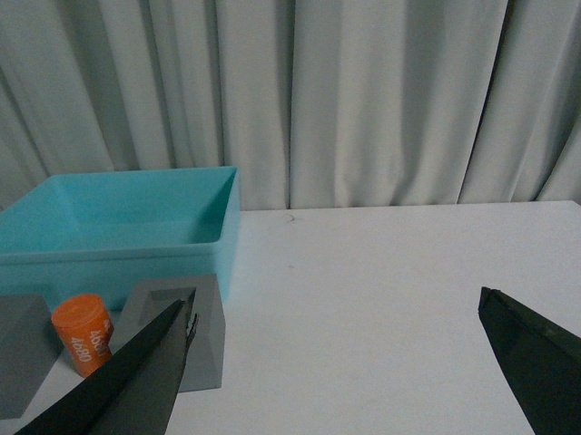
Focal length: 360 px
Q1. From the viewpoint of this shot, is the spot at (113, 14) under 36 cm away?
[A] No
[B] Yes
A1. A

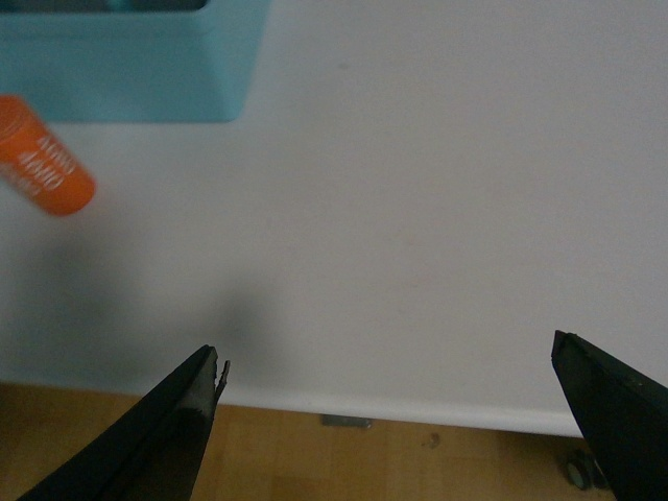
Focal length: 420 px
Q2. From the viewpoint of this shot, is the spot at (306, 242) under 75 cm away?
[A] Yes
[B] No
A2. A

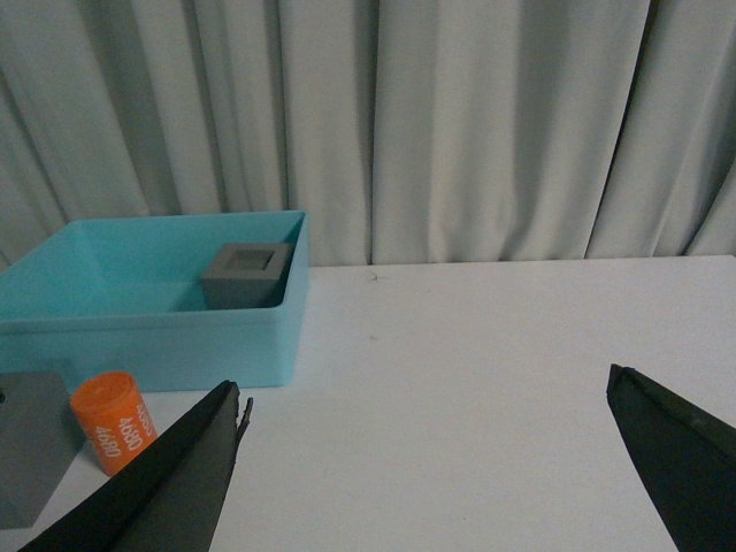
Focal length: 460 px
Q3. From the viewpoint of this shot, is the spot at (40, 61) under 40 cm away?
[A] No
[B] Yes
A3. A

